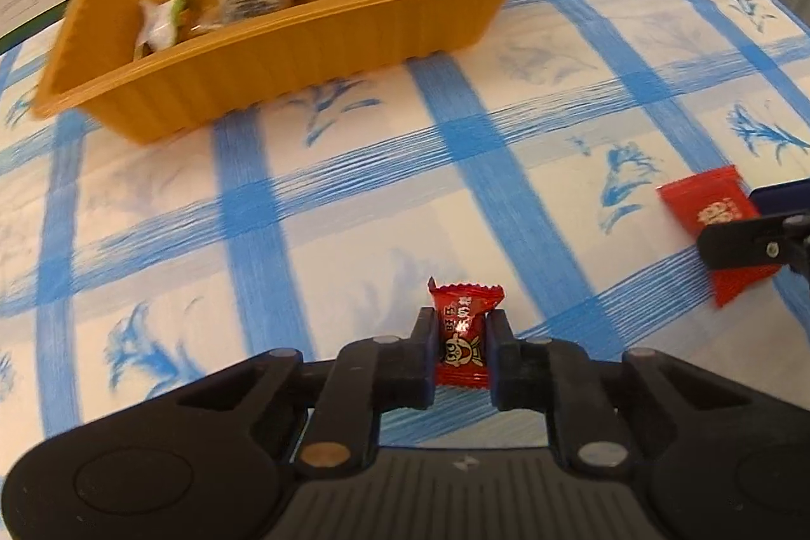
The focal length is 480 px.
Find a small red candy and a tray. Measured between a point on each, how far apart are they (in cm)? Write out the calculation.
Small red candy: pixel (466, 339), depth ≈ 14.6 cm
Tray: pixel (376, 50), depth ≈ 23.7 cm
Offset in the image plane ≈ 13.2 cm
Depth offset = 23.7 − 14.6 = 9.1 cm
Total distance = √(offset in the image plane² + depth offset²) = √(13.2² + 9.1²) = 16.0 cm
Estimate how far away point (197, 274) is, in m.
0.186
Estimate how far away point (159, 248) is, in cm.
19.1
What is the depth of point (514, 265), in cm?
19.9
